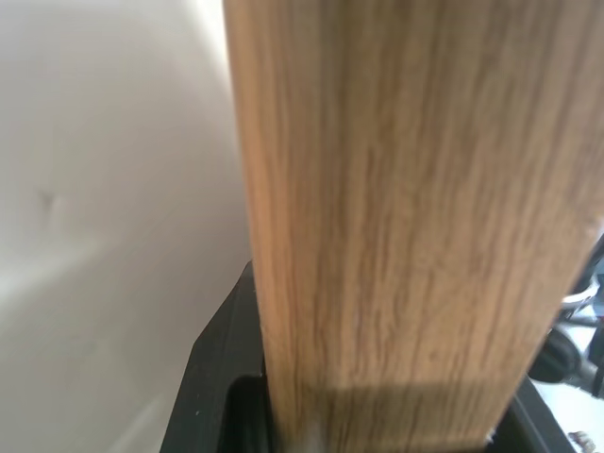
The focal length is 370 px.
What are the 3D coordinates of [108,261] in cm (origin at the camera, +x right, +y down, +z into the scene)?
(-4.7, 0.8, 8.9)

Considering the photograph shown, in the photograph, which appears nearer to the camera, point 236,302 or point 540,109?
point 540,109

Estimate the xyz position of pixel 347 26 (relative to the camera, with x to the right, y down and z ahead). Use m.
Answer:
(0.004, -0.019, 0.036)

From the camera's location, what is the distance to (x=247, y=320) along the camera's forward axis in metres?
0.067

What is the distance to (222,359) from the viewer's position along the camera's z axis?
0.061 metres

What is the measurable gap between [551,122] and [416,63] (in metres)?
0.015

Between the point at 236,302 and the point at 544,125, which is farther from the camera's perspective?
the point at 236,302

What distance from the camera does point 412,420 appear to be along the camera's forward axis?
55 mm

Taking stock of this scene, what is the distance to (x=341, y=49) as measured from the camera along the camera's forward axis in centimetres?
3.7

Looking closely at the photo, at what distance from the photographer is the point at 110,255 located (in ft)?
0.293

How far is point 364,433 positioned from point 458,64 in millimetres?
52

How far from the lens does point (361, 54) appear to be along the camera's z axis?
37 mm

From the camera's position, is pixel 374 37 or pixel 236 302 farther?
pixel 236 302

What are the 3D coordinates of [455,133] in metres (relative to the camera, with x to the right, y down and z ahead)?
(0.016, -0.010, 0.039)

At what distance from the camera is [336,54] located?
0.037 m

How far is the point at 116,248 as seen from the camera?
0.297ft

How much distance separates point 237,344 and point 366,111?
44 millimetres

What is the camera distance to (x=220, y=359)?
6.1 cm
